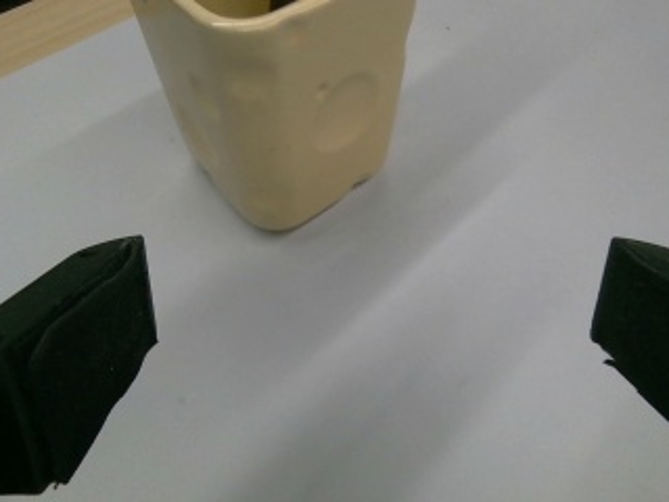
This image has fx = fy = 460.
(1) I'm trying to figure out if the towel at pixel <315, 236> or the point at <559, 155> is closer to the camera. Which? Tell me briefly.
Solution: I can't tell, because I don't see any towel.
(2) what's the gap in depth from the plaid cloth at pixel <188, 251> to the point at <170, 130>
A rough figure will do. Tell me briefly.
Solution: I can't tell, because I don't see any plaid cloth.
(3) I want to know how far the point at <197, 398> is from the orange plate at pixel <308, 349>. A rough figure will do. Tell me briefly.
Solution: I can't answer that: there isn't an orange plate in the photo.
